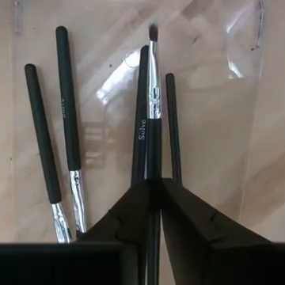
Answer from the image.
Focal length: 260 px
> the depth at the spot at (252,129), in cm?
16 cm.
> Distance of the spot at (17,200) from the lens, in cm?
17 cm.
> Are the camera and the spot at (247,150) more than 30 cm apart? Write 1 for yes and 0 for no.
0
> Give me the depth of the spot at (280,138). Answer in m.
0.16 m.
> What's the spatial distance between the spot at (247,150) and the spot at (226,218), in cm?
10 cm.
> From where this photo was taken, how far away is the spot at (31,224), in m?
0.17 m.
